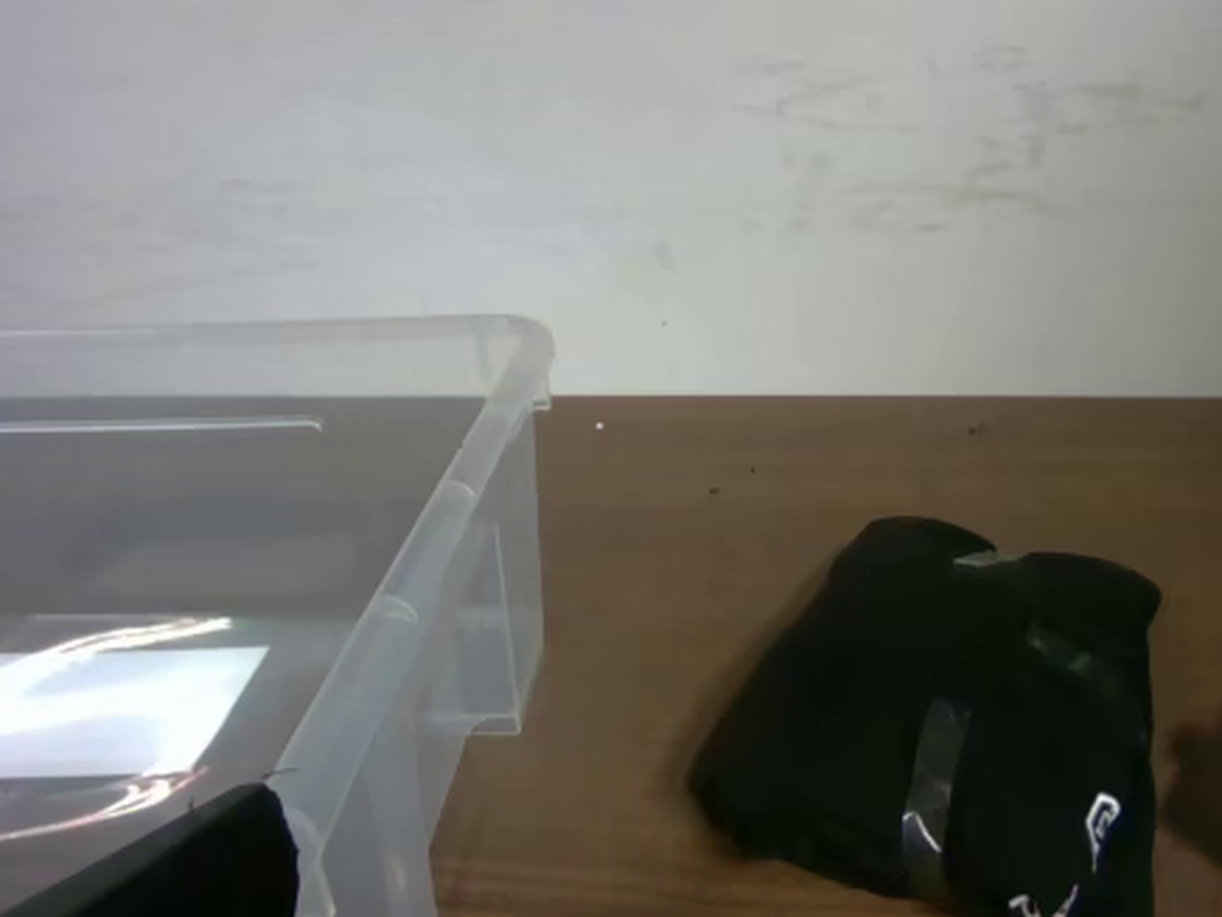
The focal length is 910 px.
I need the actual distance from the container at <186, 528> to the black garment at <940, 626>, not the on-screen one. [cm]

That's roughly 32 centimetres.

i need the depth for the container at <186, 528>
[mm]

It's roughly 391 millimetres from the lens.

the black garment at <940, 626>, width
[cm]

Just about 13 centimetres.

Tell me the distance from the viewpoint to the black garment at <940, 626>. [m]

The black garment at <940, 626> sits about 0.31 metres away.

